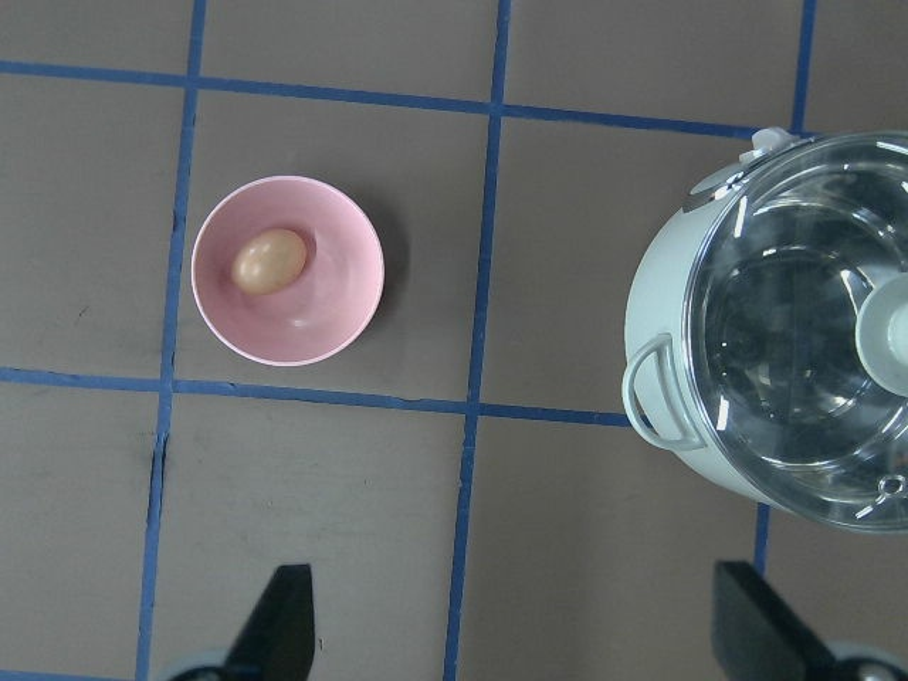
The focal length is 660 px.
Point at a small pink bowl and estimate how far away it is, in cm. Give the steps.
Position in the image: (298, 325)
Endpoints: (192, 270), (383, 270)
Apparent size = 383 - 192 = 191 px
Real size ~ 13.5 cm
Depth = focal length * real size / apparent size = 660 * 13.5 / 191 = 46.6 cm
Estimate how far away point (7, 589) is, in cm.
51.0
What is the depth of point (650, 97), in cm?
52.5
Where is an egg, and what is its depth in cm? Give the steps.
Position in the image: (270, 261)
Endpoints: (241, 290), (297, 234)
Apparent size = sqrt((297 - 241)**2 + (290 - 234)**2) = 79 px
Real size ~ 5.9 cm
Depth = focal length * real size / apparent size = 660 * 5.9 / 79 = 49.3 cm
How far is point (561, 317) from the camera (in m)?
0.523
